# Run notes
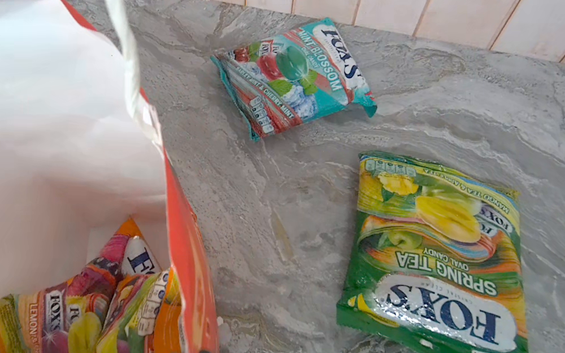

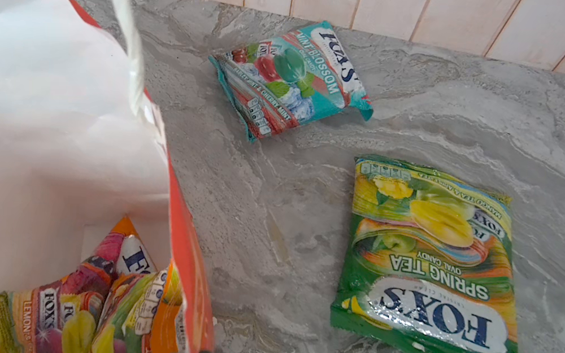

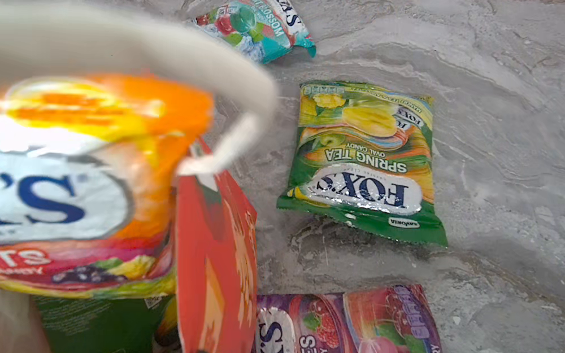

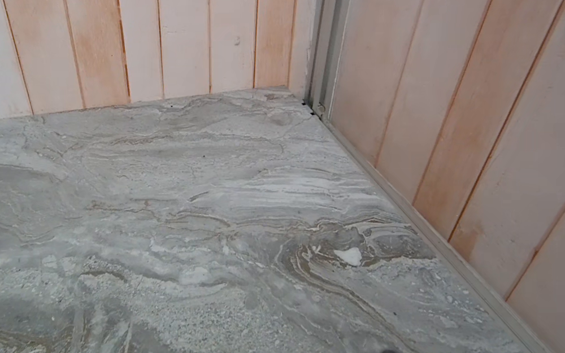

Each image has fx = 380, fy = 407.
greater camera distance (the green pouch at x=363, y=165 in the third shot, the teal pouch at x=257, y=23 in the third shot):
the teal pouch
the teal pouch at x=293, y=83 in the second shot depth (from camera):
41 centimeters
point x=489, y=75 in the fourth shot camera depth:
38 centimeters
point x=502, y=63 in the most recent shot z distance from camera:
37 centimeters
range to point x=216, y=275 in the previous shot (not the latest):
11 centimeters
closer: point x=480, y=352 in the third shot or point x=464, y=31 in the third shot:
point x=480, y=352 in the third shot
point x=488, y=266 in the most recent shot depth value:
41 centimeters
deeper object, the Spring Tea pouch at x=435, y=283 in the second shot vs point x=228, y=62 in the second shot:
point x=228, y=62 in the second shot
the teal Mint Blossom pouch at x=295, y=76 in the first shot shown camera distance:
41 centimeters
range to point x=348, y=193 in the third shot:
37 centimeters
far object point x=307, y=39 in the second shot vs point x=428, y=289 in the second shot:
point x=307, y=39 in the second shot
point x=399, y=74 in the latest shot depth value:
47 centimeters
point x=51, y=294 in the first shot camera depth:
24 centimeters
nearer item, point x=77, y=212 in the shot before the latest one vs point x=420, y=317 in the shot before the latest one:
point x=77, y=212 in the shot before the latest one
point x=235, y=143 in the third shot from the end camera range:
42 centimeters
